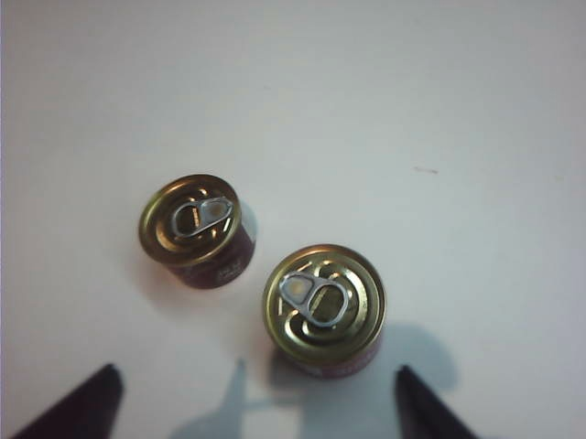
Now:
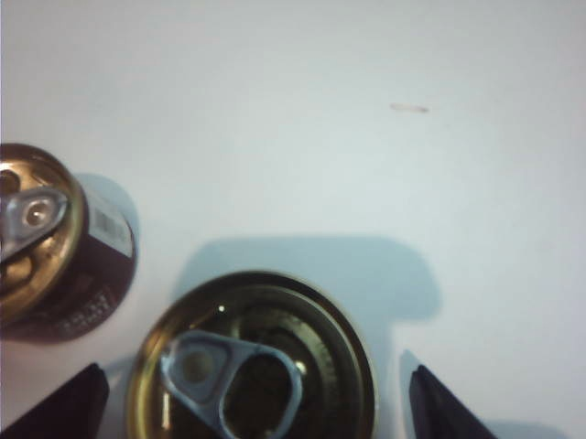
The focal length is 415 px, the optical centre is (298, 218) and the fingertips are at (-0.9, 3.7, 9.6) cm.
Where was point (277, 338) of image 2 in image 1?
[338, 278]
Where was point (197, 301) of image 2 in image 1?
[298, 258]
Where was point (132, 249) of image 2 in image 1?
[254, 240]
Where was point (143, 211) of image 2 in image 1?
[261, 219]
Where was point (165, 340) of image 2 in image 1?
[281, 274]
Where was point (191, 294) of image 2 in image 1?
[296, 253]
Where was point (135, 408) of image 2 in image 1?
[265, 304]
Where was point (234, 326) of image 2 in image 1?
[316, 271]
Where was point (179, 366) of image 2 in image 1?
[287, 286]
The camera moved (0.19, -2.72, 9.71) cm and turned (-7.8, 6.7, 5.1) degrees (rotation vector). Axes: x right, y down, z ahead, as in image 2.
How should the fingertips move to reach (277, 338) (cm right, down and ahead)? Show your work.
In image 1: (338, 278)
Lens distortion: small
With the camera's turn undone = (338, 278) rotated by (7.8, -6.7, -5.1) degrees = (292, 219)
Shift in y = 219 - 338 = -119 px
Pixels from centre = 219 - 218 = 1 px
Depth = (focal length * move down - pixels from centre * move ahead) / shift = (415 * (-2.72) - 1 * 9.71) / (-119) = (-1128.8 - 9.71) / (-119) = -1138.51 / (-119) = 9.6 cm
Right of the camera = (x - centre x) * depth / focal length = (277 - 298) * 9.6 / 415 = -0.5 cm
Down from the camera = (y - centre y) * depth / focal length = (338 - 218) * 9.6 / 415 = 2.8 cm
Offset = (right, down, depth) - fingertips = (-0.5, 2.8, 9.6) - (-0.9, 3.7, 9.6) = (0.4, -0.9, 0.0) cm
Would closing now pinch that exact spot? maybe
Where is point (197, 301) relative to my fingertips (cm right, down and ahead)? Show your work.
In image 1: (298, 258)
Lens distortion: small
With the camera's turn undone = (298, 258) rotated by (7.8, -6.7, -5.1) degrees = (250, 203)
Shift in y = 203 - 301 = -98 px
Pixels from centre = 203 - 218 = -15 px
Depth = (focal length * move down - pixels from centre * move ahead) / shift = (415 * (-2.72) - (-15) * 9.71) / (-98) = (-1128.8 - (-145.65)) / (-98) = -983.15 / (-98) = 10.0 cm
Right of the camera = (x - centre x) * depth / focal length = (197 - 298) * 10.0 / 415 = -2.4 cm
Down from the camera = (y - centre y) * depth / focal length = (301 - 218) * 10.0 / 415 = 2.0 cm
Offset = (right, down, depth) - fingertips = (-2.4, 2.0, 10.0) - (-0.9, 3.7, 9.6) = (-1.5, -1.7, 0.4) cm
Would closing now pinch that exact spot? maybe
